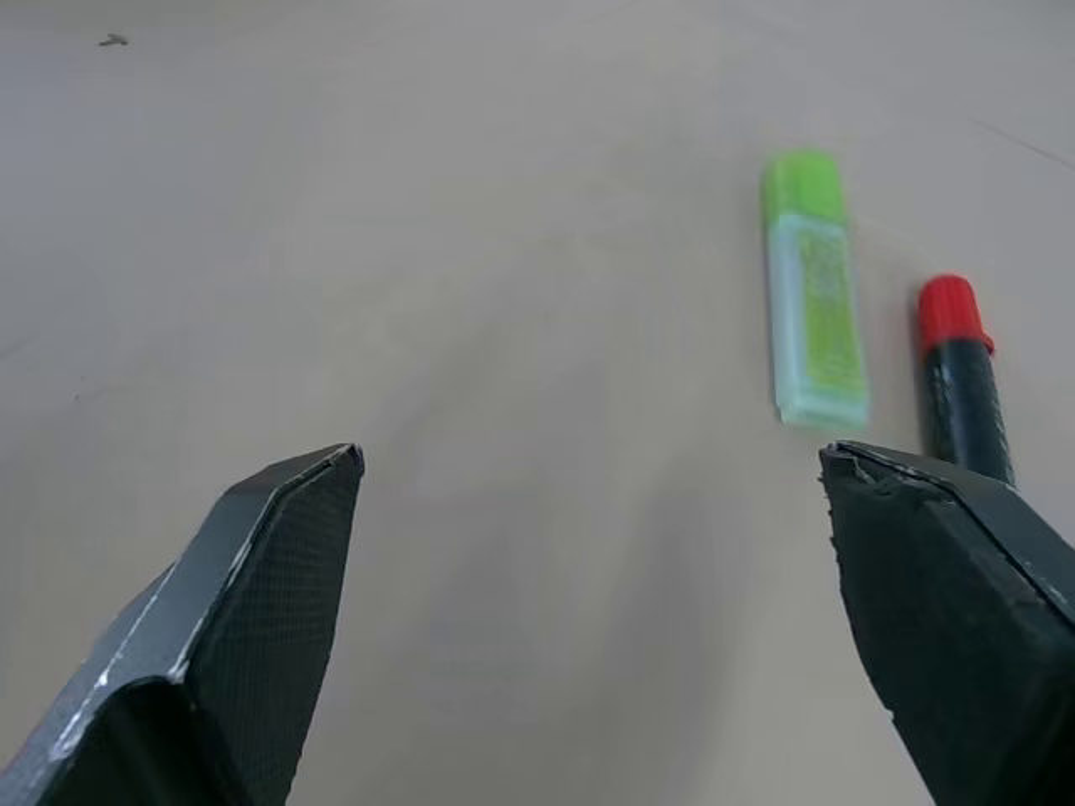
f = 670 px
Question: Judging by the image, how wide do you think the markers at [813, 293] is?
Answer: 2.7 cm.

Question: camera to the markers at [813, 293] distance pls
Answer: 21.7 cm.

